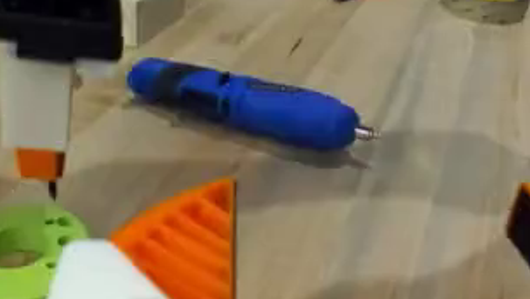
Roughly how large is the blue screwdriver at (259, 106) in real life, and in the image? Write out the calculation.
True size ≈ 22.2 cm
Endpoints: (128, 74), (376, 136)
Size in pixels = √((376 - 128)² + (136 - 74)²) = 256 px
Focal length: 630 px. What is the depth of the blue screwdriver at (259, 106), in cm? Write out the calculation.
Distance = focal length × true size / size in pixels = 630 × 22.2 / 256 = 54.6 cm
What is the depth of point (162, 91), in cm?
55.1
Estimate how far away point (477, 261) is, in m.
0.42
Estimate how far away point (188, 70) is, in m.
0.55
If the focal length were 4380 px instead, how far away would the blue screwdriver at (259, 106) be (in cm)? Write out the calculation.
Distance = focal length × true size / size in pixels = 4380 × 22.2 / 256 = 379.8 cm
